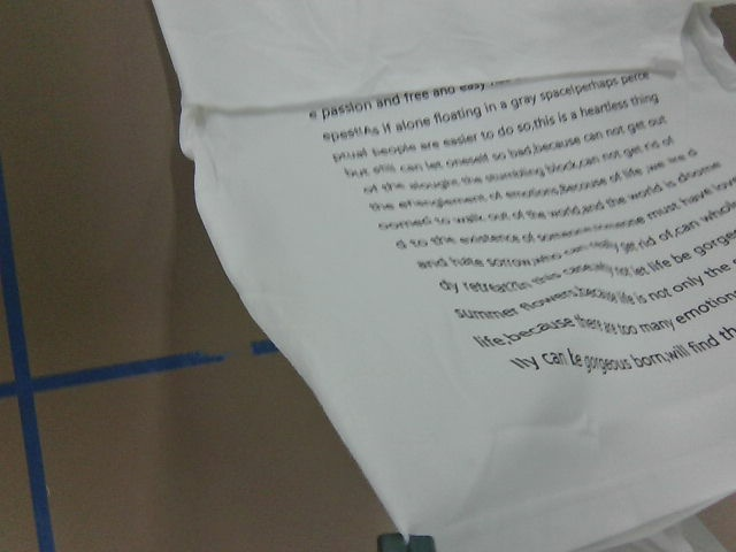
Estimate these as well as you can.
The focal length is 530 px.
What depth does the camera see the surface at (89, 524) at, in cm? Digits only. 38
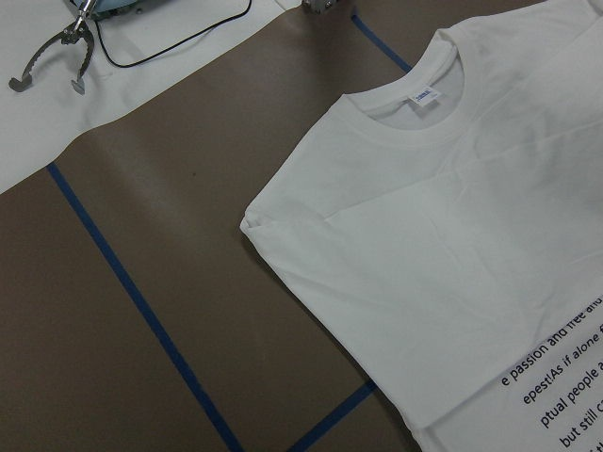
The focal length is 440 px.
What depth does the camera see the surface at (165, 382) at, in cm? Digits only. 41
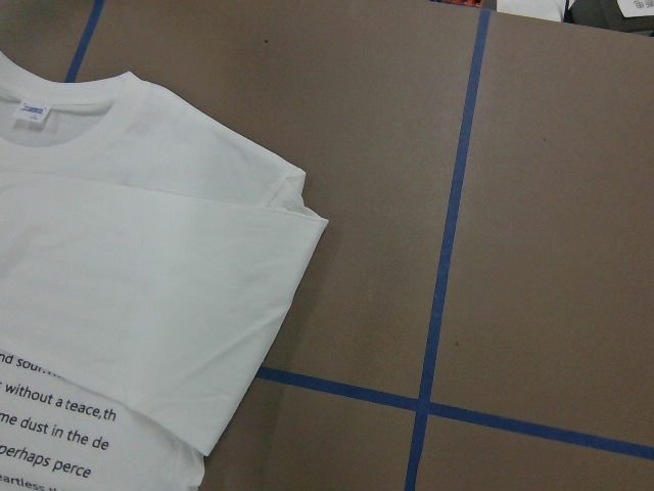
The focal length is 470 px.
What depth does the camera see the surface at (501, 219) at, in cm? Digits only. 44
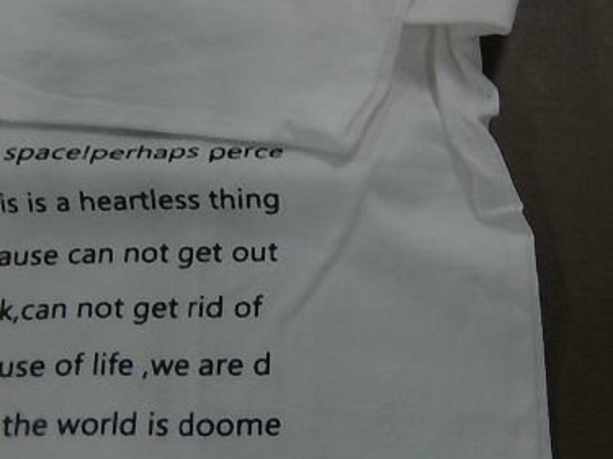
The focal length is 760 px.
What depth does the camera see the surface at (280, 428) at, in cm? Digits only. 29
